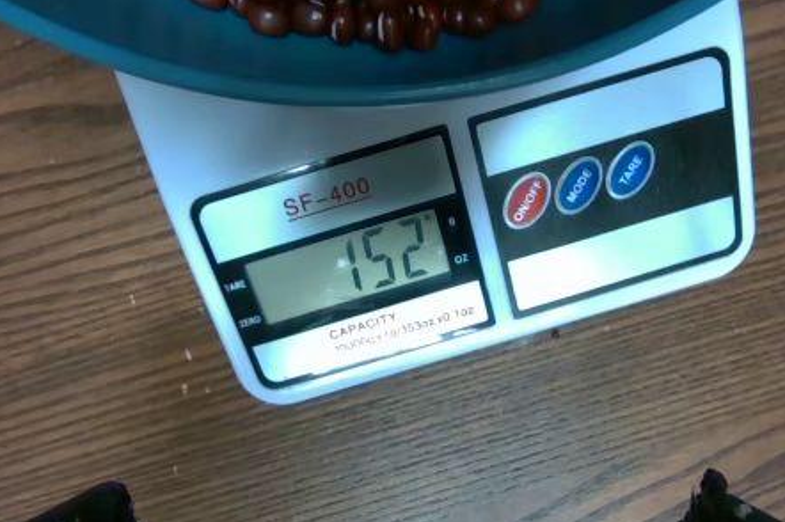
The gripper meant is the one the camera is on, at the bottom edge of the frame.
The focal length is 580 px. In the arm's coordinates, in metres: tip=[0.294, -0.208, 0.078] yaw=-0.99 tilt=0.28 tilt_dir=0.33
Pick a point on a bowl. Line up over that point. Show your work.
Bowl: at (212, 63)
Where the gripper would land: (399, 370)
Offset right in the image ≈ -0.027 m
Offset up in the image ≈ 0.068 m
Image right, in the arm's axes = (cos(yaw), sin(yaw)) = (cos(-0.99), sin(-0.99)) = (0.549, -0.836)
Image up, in the arm's axes = (-sin(yaw), cos(yaw)) = (0.836, 0.549)
Move = offset right × image right + offset up × image up = -0.027 × (0.549, -0.836) + 0.068 × (0.836, 0.549) = (0.042, 0.060) m
Goal = tip + move = (0.294, -0.208) + (0.042, 0.060) = (0.336, -0.148) m
Length of the move = √(0.042² + 0.060²) = 0.073 m
Lined up before the move (within 0.02 m)? 0.073 ≥ 0.02, so no
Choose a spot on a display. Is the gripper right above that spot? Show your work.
Display: at (389, 256)
Where the gripper would land: (399, 370)
Offset right in the image ≈ -0.003 m
Offset up in the image ≈ 0.037 m
Image right, in the arm's axes = (cos(yaw), sin(yaw)) = (cos(-0.99), sin(-0.99)) = (0.549, -0.836)
Image up, in the arm's axes = (-sin(yaw), cos(yaw)) = (0.836, 0.549)
Move = offset right × image right + offset up × image up = -0.003 × (0.549, -0.836) + 0.037 × (0.836, 0.549) = (0.029, 0.023) m
Goal = tip + move = (0.294, -0.208) + (0.029, 0.023) = (0.323, -0.185) m
Length of the move = √(0.029² + 0.023²) = 0.037 m
Lined up (within 0.02 m)? 0.037 ≥ 0.02, so no
